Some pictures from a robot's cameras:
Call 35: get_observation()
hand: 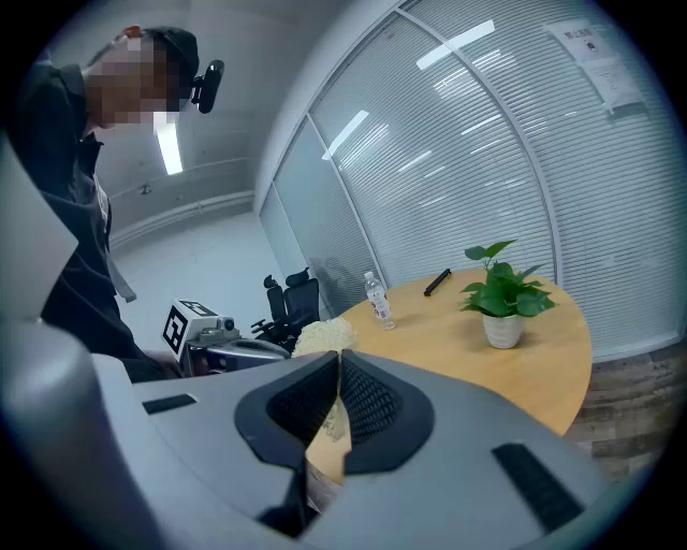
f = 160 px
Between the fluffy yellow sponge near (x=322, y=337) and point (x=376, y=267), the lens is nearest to the fluffy yellow sponge near (x=322, y=337).
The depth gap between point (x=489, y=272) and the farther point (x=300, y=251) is 1810 mm.
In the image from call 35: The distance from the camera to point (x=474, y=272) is 675 mm.
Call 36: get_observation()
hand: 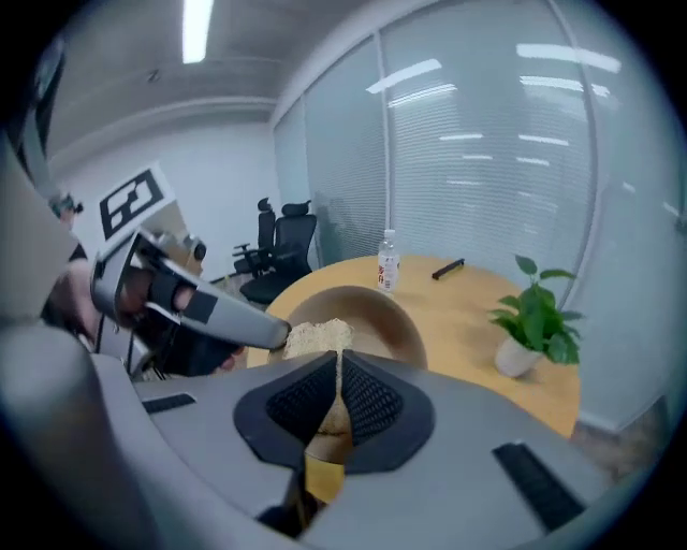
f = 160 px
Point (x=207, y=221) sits 2021 mm from the camera.
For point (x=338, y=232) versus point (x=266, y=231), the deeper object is point (x=266, y=231).
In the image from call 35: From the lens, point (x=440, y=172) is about 708 mm away.
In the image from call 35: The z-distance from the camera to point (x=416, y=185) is 836 mm.
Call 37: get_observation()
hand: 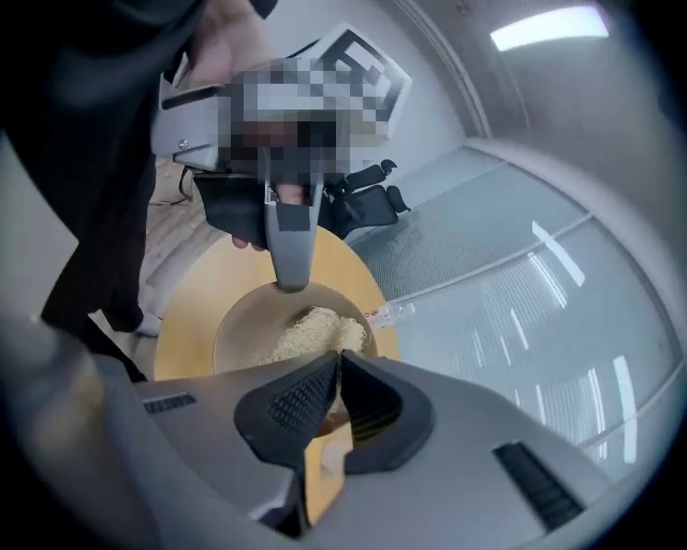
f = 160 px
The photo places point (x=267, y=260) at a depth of 381 mm.
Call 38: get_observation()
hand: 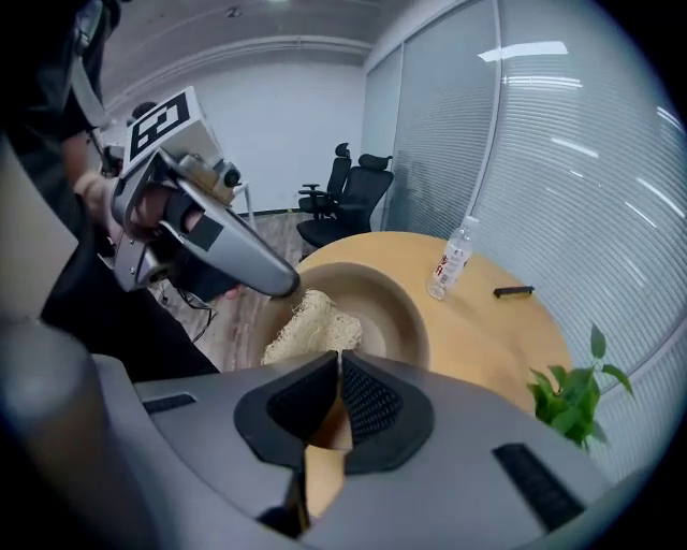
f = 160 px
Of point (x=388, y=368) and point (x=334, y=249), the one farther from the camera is point (x=334, y=249).
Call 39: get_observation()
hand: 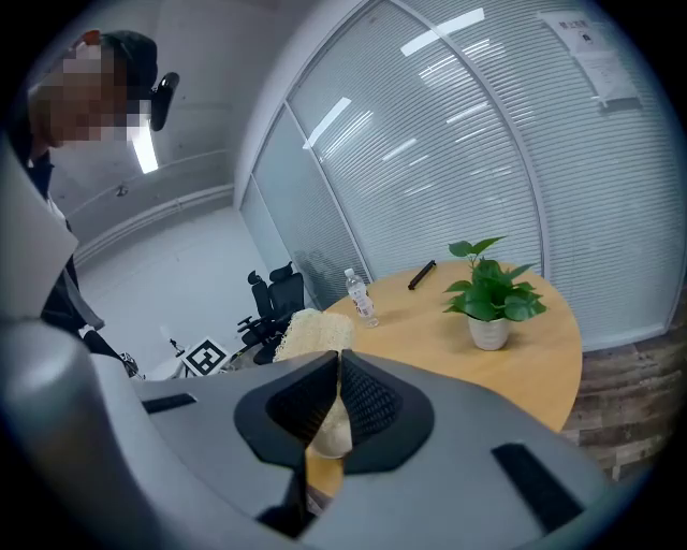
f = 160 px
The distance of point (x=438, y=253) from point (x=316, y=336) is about 912 mm.
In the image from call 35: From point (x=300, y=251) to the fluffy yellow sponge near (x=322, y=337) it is 2100 mm.
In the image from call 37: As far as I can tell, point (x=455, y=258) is 1050 mm from the camera.
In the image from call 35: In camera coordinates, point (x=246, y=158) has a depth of 2055 mm.
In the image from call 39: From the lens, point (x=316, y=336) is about 124 mm away.
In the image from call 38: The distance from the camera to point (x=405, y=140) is 1238 mm.
